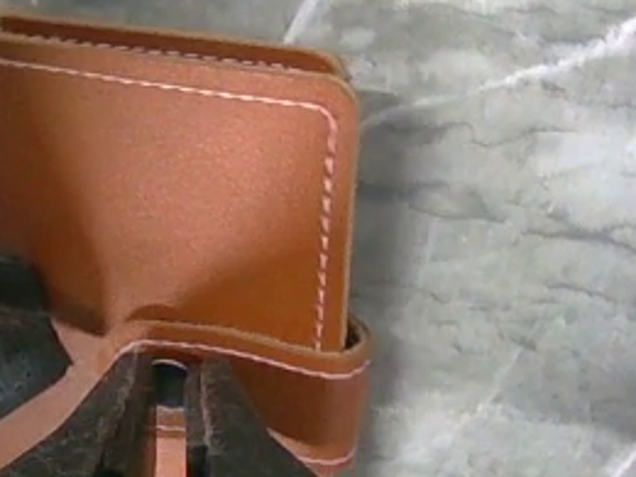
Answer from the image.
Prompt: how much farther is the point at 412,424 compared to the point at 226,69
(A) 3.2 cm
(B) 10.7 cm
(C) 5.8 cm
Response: A

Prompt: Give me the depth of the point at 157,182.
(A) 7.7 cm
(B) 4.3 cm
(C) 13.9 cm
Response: C

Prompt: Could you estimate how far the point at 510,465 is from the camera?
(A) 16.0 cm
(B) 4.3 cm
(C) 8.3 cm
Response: A

